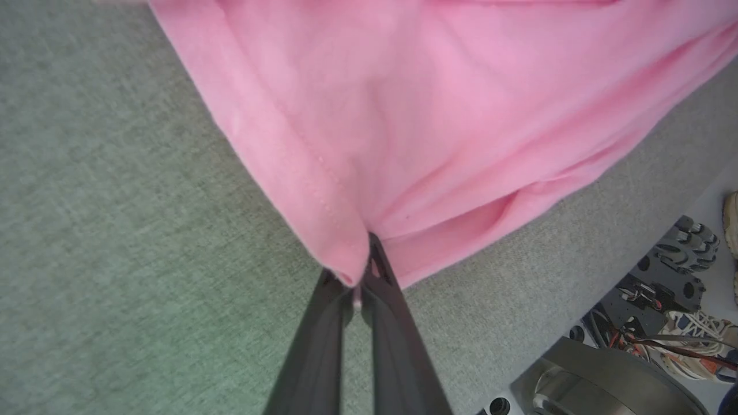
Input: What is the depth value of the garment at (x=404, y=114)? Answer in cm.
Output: 10.4 centimeters
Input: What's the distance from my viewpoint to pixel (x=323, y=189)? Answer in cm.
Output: 9.8 centimeters
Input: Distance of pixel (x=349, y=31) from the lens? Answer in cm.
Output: 9.5 centimeters
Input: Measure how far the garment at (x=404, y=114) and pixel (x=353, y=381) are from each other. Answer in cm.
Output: 10.8 centimeters
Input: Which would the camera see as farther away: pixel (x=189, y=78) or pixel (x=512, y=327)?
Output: pixel (x=512, y=327)
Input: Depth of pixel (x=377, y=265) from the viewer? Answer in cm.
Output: 8.9 centimeters
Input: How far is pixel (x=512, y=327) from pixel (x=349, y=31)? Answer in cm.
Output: 14.6 centimeters
